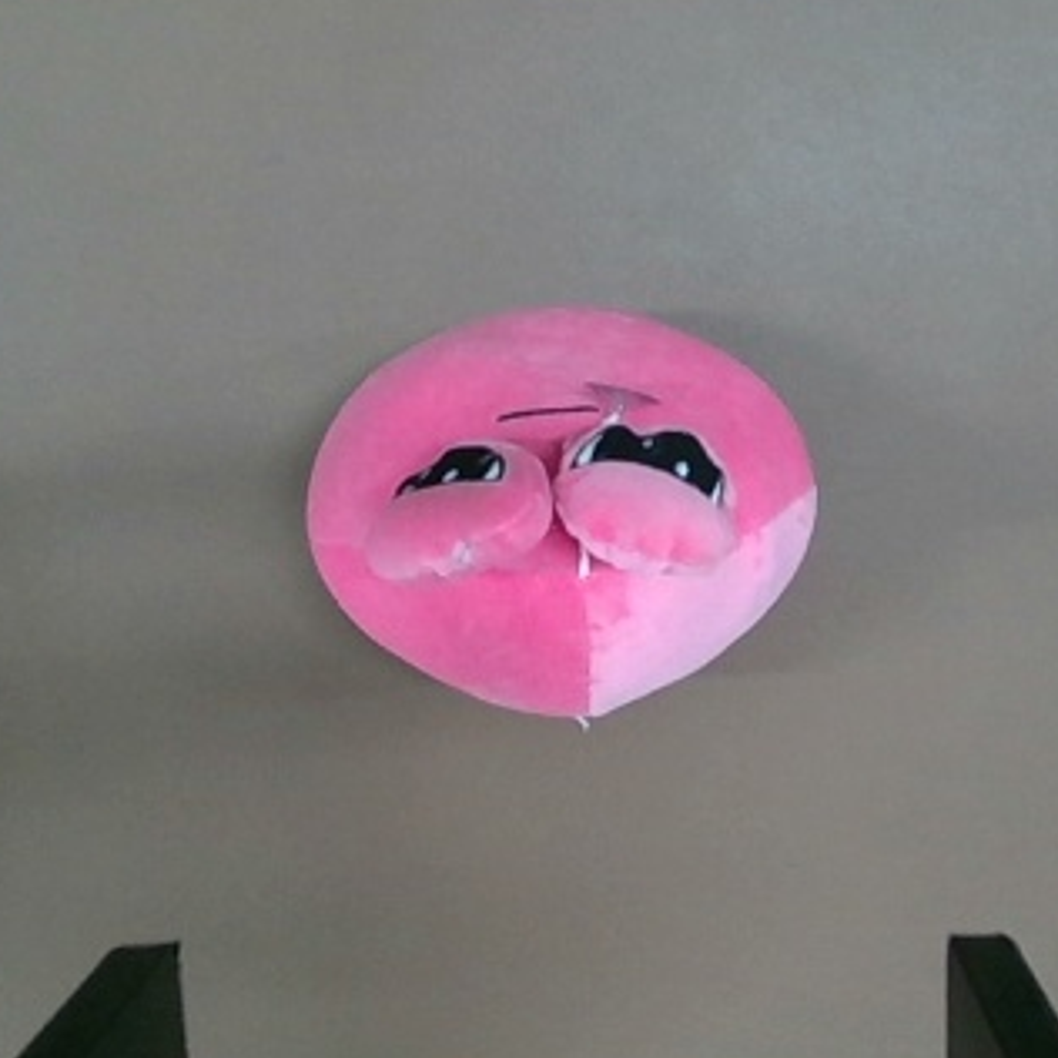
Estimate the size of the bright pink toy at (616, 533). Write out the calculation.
Actual size ≈ 17.3 cm
Endpoints: (348, 399), (768, 609)
Apparent size = √((768 - 348)² + (609 - 399)²) = 470 px
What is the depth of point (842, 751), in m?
0.586
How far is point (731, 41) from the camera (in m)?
0.536
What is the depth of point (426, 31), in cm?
53.5
